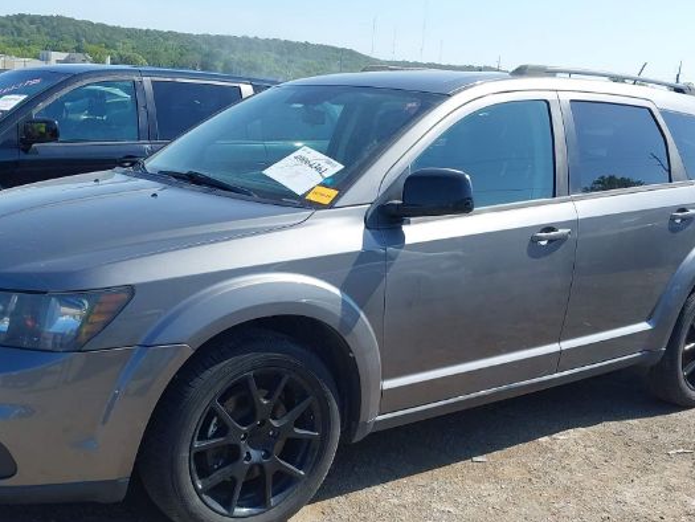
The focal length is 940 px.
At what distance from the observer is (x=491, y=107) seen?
4.37 metres

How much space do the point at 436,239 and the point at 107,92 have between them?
4.30 m

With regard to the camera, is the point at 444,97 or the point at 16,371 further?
the point at 444,97

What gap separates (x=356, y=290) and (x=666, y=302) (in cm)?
218

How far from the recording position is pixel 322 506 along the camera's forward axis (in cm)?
392

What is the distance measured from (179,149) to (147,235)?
136 centimetres

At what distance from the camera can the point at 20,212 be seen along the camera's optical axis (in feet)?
12.2

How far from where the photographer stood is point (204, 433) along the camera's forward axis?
3.39 meters

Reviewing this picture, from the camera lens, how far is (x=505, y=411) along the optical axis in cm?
527

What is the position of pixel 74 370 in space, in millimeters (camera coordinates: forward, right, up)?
(3046, -894, -358)

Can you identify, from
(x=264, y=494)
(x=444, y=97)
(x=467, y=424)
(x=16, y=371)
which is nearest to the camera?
(x=16, y=371)

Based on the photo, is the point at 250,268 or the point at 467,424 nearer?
the point at 250,268

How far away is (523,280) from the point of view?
4274 mm

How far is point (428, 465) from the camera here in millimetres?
4440

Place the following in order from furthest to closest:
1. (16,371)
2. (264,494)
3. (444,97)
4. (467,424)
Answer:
(467,424) > (444,97) > (264,494) > (16,371)

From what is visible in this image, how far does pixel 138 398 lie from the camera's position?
10.3 feet

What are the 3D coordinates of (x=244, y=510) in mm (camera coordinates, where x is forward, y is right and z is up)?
(3533, -392, -949)

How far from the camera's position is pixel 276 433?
11.6 feet

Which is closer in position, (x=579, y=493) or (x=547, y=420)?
(x=579, y=493)

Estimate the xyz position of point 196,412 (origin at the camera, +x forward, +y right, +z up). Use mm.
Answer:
(3274, -531, -533)

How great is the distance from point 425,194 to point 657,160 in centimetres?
203

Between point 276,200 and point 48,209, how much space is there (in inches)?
35.8

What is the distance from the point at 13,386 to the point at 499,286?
213 centimetres
